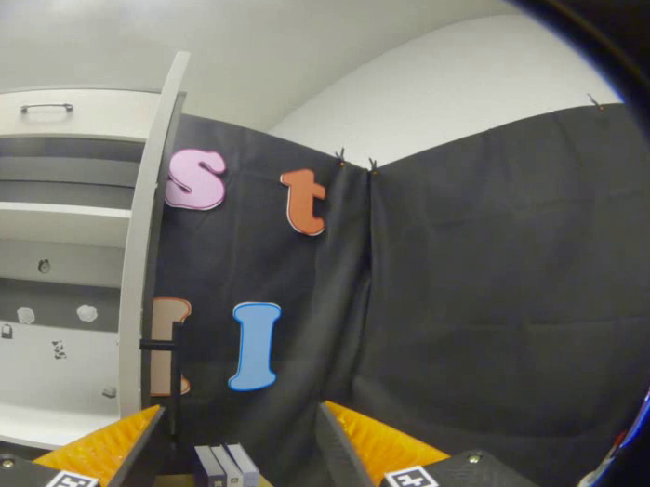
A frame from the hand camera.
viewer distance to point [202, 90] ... 1.698 metres.
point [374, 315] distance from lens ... 1.009 metres.
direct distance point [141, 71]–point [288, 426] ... 2.227 metres.
